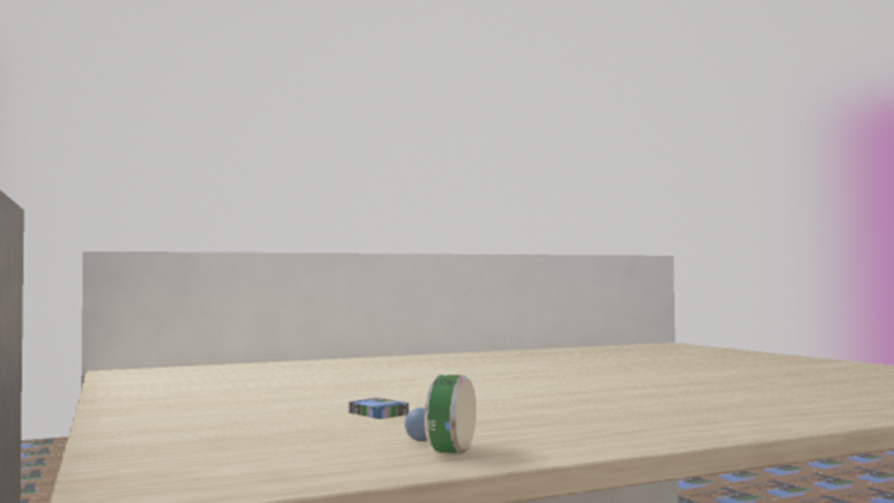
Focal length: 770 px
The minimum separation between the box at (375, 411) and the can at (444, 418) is 18.7 centimetres.
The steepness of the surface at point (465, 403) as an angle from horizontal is 90°.
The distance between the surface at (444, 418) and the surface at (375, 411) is 27.2 centimetres.
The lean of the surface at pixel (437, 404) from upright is 22°.
